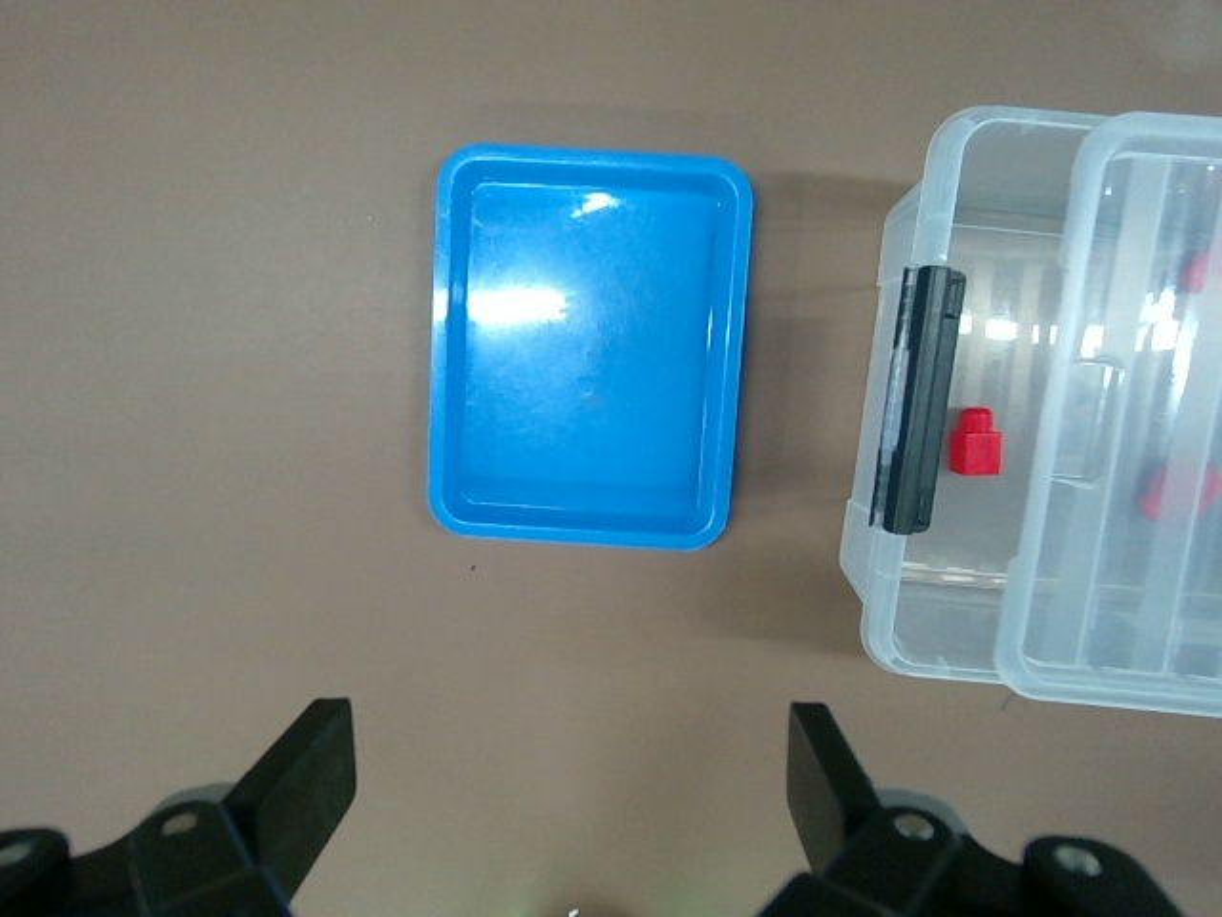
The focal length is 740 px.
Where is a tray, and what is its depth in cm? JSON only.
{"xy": [583, 526], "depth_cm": 66.1}
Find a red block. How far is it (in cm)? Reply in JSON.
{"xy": [980, 442], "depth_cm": 62.5}
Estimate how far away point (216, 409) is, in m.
0.67
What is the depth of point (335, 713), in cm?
14.2
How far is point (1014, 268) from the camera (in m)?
0.64
